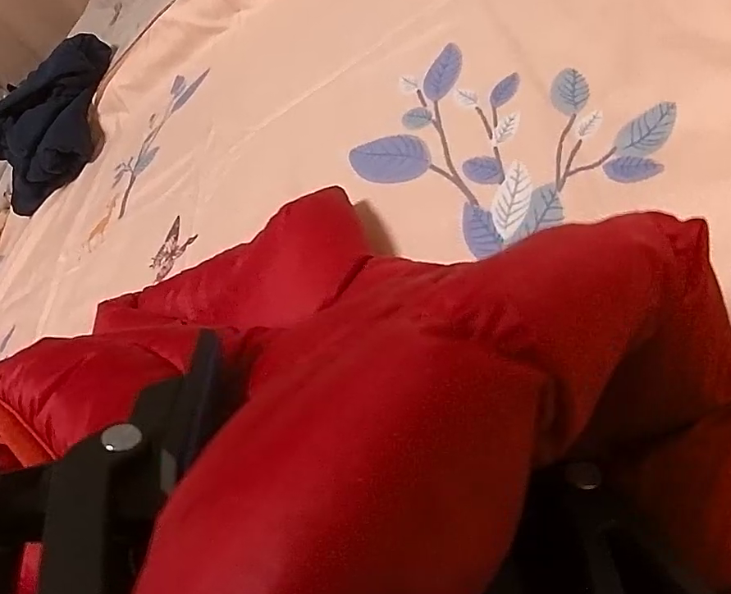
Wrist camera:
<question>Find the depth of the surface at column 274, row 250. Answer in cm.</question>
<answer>21.1</answer>
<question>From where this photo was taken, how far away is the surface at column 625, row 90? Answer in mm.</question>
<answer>175</answer>
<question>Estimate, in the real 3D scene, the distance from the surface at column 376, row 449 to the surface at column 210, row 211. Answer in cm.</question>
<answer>31.9</answer>
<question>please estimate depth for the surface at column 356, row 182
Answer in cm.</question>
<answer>25.9</answer>
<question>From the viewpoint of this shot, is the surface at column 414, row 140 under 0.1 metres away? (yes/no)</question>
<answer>no</answer>
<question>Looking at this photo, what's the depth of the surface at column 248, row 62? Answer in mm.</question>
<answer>445</answer>
